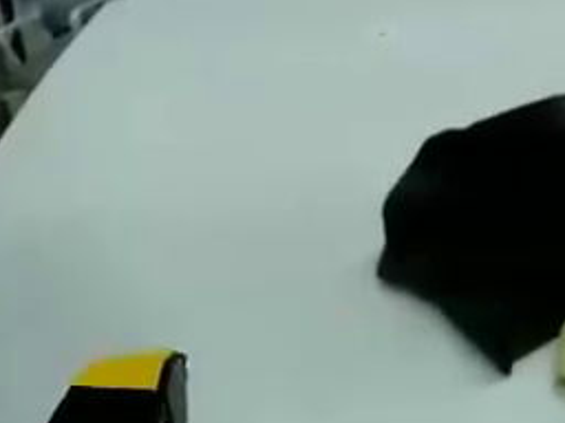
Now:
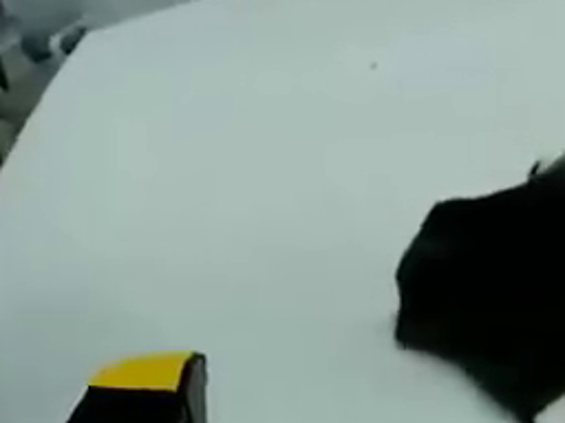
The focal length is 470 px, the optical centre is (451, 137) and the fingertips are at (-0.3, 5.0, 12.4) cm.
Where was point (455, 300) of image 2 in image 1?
[442, 240]
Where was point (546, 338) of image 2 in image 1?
[530, 283]
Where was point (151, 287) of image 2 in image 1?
[145, 240]
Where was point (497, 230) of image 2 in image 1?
[486, 165]
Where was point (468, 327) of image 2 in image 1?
[453, 269]
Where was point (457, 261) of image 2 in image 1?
[445, 197]
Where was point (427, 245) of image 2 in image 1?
[416, 179]
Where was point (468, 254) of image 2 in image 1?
[457, 190]
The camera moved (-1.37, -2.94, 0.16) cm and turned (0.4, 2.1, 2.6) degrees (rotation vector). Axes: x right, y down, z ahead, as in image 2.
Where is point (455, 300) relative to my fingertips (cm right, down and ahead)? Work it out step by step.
Same point in image 1: (442, 240)
Lens distortion: too large to triangulate
Depth by eye ≈ 22.7 cm
Right of the camera ≈ 0.2 cm
Down from the camera ≈ 8.2 cm
From the fingertips = (right, down, depth) - fingertips = (0.2, 8.2, 22.7) - (-0.3, 5.0, 12.4) = (0.5, 3.2, 10.3) cm
Would closing now pinch that exact spot? no
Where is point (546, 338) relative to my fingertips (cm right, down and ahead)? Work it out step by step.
Same point in image 1: (530, 283)
Lens distortion: too large to triangulate
Depth by eye ≈ 20.6 cm
Right of the camera ≈ 4.5 cm
Down from the camera ≈ 9.5 cm
From the fingertips = (right, down, depth) - fingertips = (4.5, 9.5, 20.6) - (-0.3, 5.0, 12.4) = (4.8, 4.5, 8.2) cm
Would closing now pinch that exact spot? no
